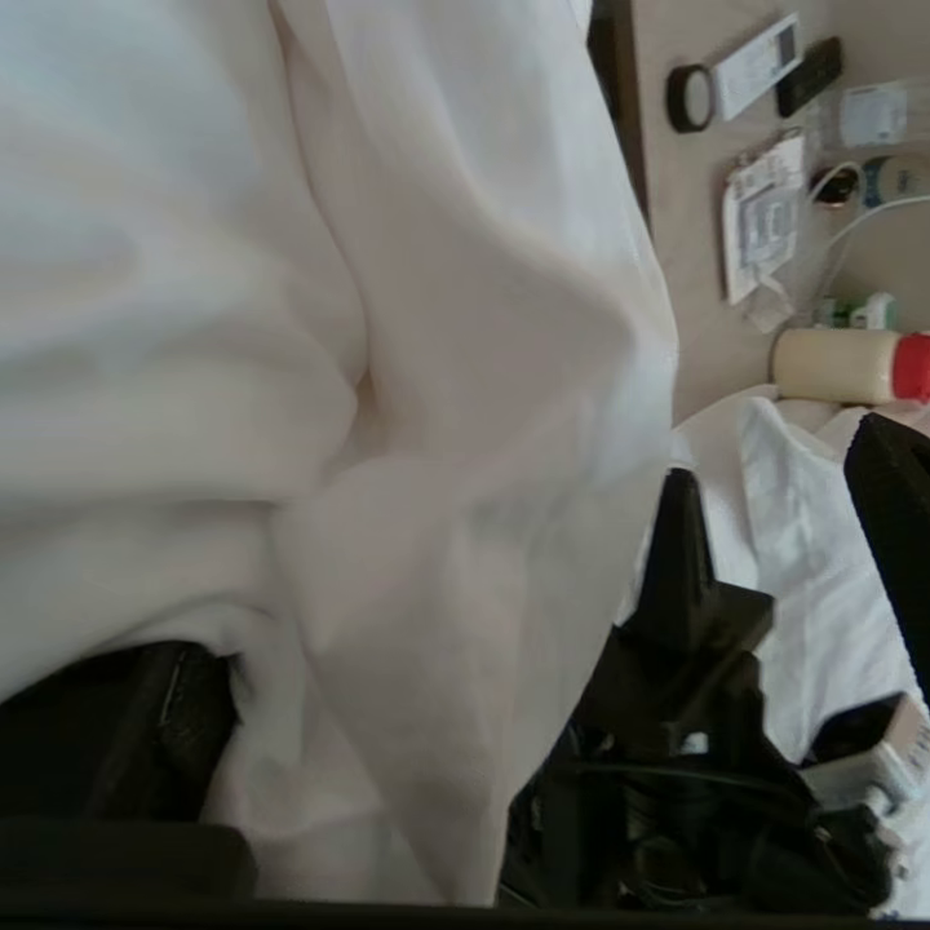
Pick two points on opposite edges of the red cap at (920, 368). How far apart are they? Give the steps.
Actual size ~ 7.2 cm
Edges: (918, 400), (923, 333)
Size in pixels = sqrt((923 - 918)**2 + (400 - 333)**2) = 67 px
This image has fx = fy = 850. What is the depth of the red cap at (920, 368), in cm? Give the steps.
Distance = focal length * actual size / size in pixels = 850 * 7.2 / 67 = 91.3 cm
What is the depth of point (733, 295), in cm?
86.3
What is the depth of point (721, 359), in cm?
89.1
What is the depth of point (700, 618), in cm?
35.0
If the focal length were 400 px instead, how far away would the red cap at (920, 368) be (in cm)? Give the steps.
Distance = focal length * actual size / size in pixels = 400 * 7.2 / 67 = 43.0 cm
